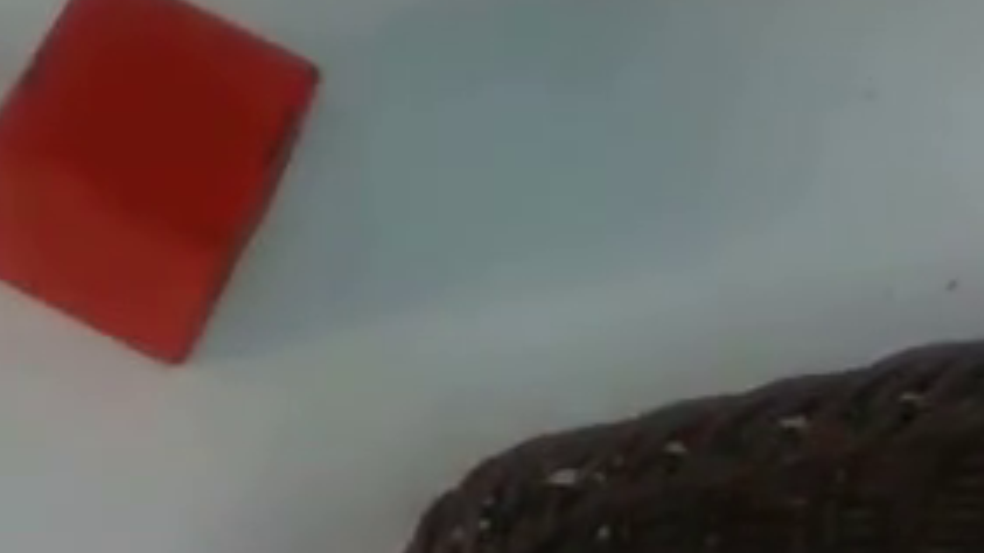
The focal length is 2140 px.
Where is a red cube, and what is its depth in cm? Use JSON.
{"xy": [134, 162], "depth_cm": 39.3}
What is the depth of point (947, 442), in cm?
38.5
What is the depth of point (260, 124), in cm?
40.1
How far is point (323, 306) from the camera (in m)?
0.441
